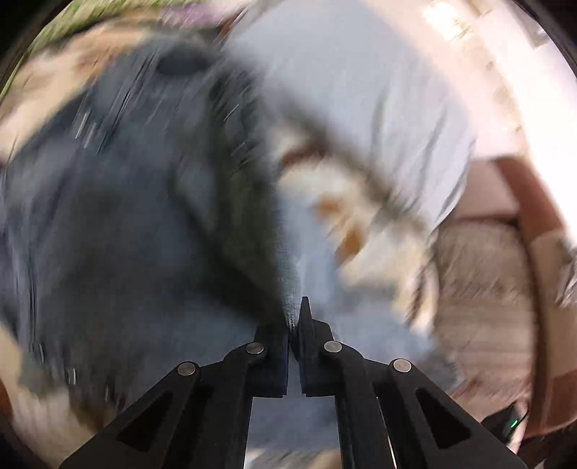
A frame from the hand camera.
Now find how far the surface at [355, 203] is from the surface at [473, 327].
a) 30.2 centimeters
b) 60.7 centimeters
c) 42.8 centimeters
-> c)
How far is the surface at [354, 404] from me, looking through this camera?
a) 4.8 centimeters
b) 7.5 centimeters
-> a)
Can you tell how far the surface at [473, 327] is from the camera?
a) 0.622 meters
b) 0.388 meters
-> b)
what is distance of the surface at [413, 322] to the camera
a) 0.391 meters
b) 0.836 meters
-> a)
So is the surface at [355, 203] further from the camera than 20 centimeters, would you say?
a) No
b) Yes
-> b)
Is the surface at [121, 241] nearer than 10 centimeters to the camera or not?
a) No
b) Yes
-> a)
